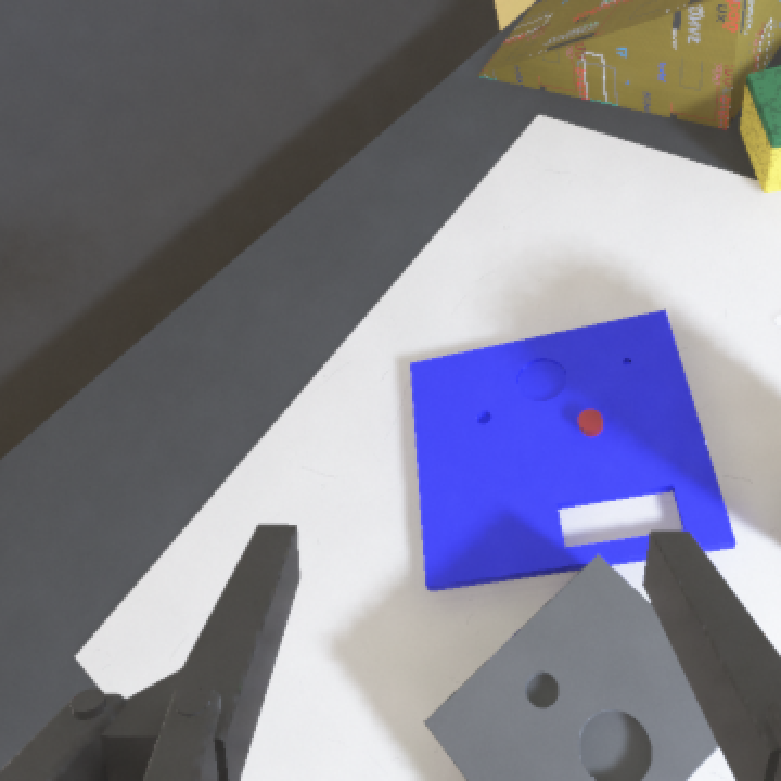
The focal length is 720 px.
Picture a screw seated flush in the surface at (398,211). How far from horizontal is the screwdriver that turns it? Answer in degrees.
~90°
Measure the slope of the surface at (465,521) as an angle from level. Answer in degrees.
~0°
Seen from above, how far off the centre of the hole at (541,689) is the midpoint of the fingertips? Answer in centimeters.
~0.9 cm
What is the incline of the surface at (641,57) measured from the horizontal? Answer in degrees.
~90°
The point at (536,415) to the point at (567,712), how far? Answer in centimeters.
~14.8 cm
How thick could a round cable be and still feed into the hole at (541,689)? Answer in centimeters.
~1.3 cm
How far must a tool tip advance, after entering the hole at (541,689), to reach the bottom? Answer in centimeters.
~0.6 cm
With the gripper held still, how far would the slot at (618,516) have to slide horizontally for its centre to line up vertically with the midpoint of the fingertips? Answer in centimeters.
~7.7 cm
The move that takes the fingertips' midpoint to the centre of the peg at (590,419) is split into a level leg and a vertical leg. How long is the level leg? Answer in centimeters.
~12.1 cm
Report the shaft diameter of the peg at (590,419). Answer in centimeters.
~1.2 cm
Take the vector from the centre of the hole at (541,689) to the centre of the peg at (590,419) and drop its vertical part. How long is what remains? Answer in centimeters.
~13.0 cm
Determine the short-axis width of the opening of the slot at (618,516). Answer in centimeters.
~2.2 cm
